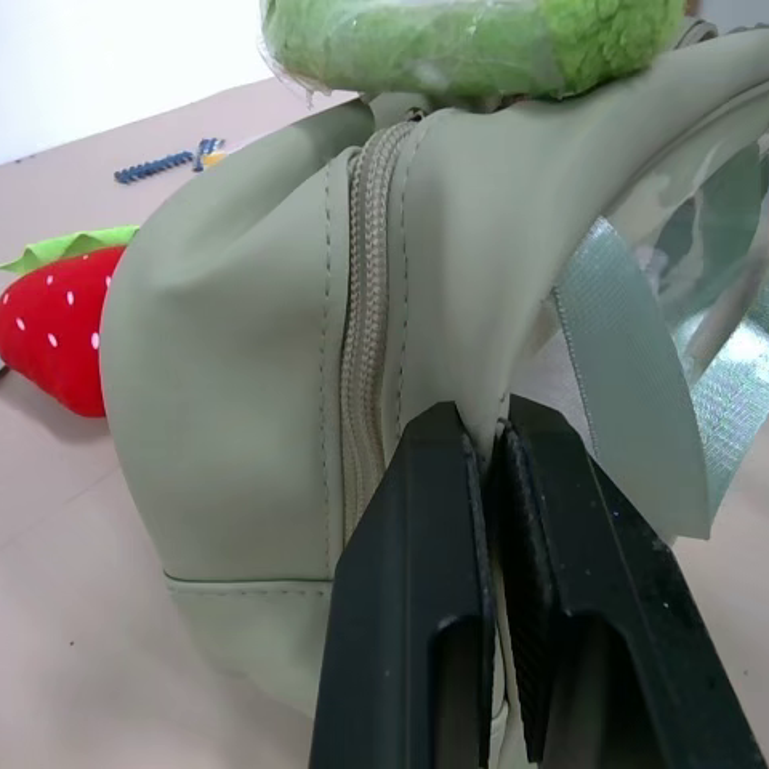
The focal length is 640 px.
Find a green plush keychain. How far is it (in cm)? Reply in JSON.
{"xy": [465, 48], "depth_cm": 10.3}
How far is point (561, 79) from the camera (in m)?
0.101
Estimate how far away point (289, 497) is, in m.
0.113
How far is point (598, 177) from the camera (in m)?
0.096
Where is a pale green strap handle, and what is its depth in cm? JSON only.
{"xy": [643, 377], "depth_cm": 11.1}
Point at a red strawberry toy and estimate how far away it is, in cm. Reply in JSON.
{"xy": [45, 319], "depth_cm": 25.5}
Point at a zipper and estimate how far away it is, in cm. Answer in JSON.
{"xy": [362, 364], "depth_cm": 10.2}
